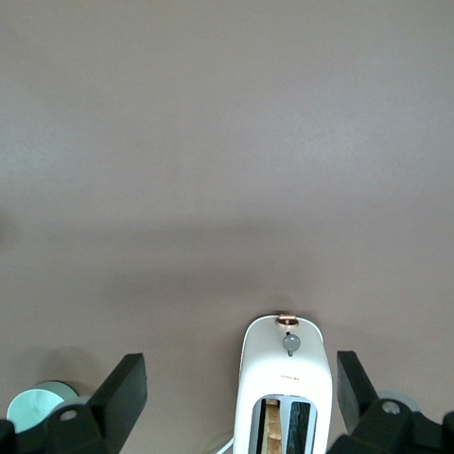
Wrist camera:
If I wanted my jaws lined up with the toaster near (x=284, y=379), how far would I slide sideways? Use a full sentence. The lateral move that lines the hand up with the toaster near (x=284, y=379) is 4cm right.
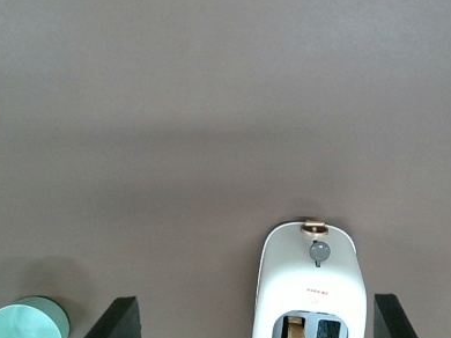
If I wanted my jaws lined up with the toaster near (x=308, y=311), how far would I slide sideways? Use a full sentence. The lateral move that lines the hand up with the toaster near (x=308, y=311) is 4cm right.
